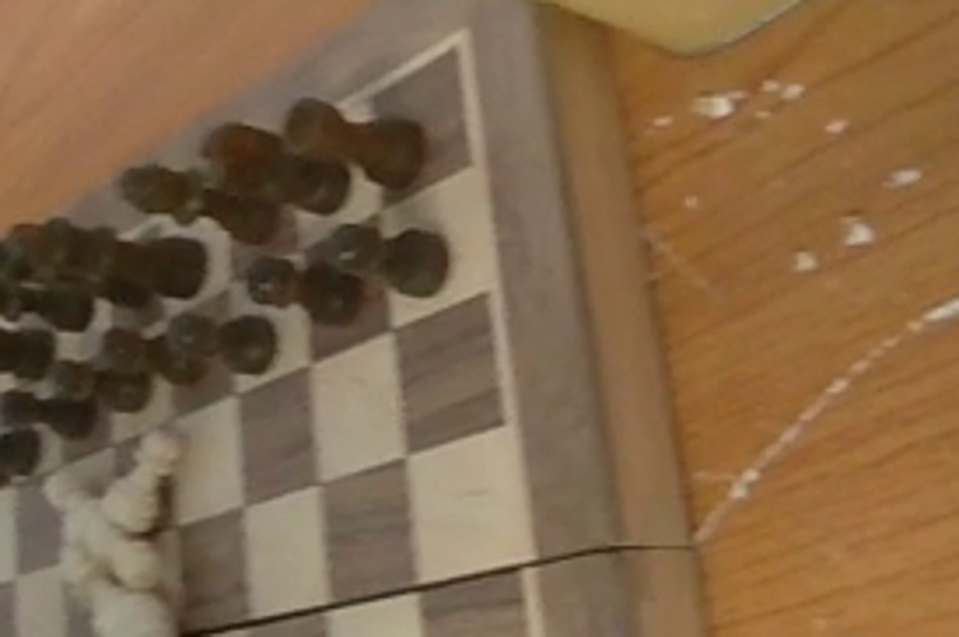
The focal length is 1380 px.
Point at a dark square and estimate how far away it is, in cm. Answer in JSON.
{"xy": [365, 509], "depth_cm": 31.5}
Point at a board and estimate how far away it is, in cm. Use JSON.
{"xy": [428, 537], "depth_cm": 29.8}
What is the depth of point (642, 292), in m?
0.290
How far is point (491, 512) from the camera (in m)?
0.286
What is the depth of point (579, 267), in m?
0.279
